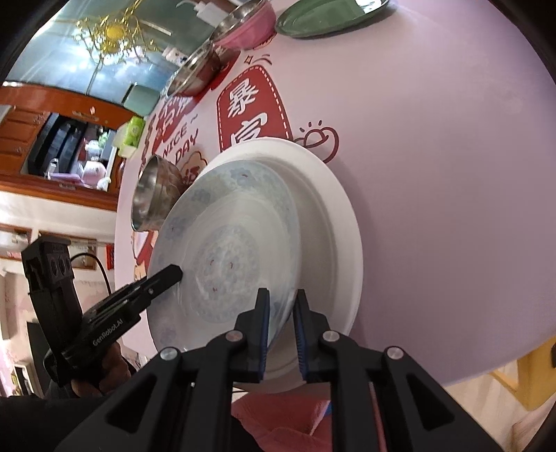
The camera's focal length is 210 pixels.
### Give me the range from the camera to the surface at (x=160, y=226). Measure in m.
I'd say 0.253 metres.

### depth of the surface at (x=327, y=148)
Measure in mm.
I'd say 151 millimetres.

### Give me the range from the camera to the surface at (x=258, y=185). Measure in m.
0.154 metres, roughly.

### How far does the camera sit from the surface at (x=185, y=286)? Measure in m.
It's 0.193 metres away.

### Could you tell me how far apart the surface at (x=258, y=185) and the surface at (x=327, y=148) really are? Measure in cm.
Around 6.1 centimetres.

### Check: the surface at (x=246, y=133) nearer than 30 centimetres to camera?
Yes.

